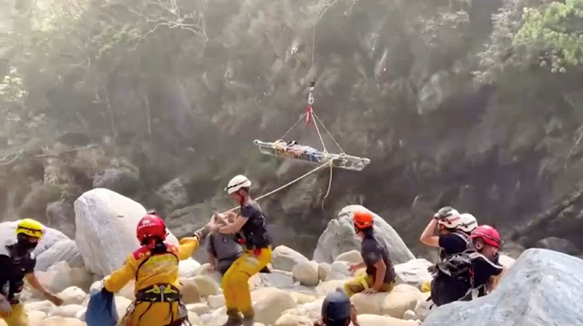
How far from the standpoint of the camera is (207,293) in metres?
6.29

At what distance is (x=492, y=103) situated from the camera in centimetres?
1314

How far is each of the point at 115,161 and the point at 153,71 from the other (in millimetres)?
3026

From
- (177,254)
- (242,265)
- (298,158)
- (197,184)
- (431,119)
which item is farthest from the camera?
(197,184)

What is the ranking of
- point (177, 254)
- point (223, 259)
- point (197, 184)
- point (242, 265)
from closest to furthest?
point (177, 254)
point (242, 265)
point (223, 259)
point (197, 184)

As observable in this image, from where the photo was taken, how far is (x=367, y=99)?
1476 centimetres

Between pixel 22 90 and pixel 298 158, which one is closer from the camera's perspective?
pixel 298 158

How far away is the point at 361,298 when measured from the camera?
17.0ft

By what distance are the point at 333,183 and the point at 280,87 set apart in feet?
10.9

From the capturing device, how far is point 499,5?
13.5 meters

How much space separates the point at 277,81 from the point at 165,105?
3.81 meters

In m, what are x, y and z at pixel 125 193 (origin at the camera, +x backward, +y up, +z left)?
(-16.64, -0.88, 4.78)

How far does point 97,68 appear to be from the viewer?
1761 centimetres

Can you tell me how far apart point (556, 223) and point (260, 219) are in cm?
894

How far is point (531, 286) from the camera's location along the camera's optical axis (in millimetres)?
2137

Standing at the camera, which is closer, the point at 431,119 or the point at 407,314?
the point at 407,314

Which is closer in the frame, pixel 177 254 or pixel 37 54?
pixel 177 254

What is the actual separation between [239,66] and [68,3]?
540cm

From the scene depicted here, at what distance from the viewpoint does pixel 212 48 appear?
17.3 metres

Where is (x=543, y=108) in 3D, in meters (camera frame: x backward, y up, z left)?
(-12.45, 1.18, -5.43)

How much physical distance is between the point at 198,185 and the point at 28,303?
1031 cm

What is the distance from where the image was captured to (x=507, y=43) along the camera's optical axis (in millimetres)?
12266

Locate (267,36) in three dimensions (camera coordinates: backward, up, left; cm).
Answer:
(-1639, 361, 67)
